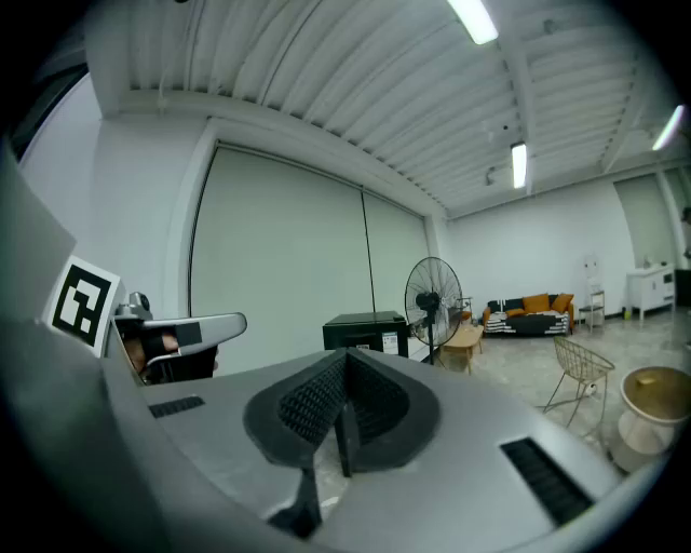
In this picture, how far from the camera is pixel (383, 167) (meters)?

2.055 m

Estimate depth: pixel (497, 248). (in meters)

2.777 m

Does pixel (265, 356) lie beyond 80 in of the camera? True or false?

False

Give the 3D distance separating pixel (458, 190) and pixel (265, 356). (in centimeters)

386.4 cm

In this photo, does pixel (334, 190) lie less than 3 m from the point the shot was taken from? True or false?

True

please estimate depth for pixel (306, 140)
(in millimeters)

1354 mm

